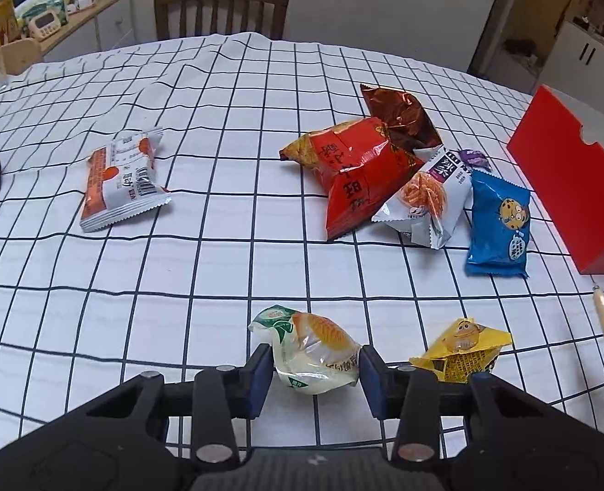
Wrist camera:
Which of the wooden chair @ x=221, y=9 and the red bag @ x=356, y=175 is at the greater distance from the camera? the wooden chair
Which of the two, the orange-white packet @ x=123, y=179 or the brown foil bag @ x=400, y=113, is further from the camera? the brown foil bag
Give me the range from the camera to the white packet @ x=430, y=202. 0.221 meters
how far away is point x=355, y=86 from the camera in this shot 0.405 meters
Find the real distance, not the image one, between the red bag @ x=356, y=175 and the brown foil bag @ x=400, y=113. 0.124 meters
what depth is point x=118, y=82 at 0.372 meters
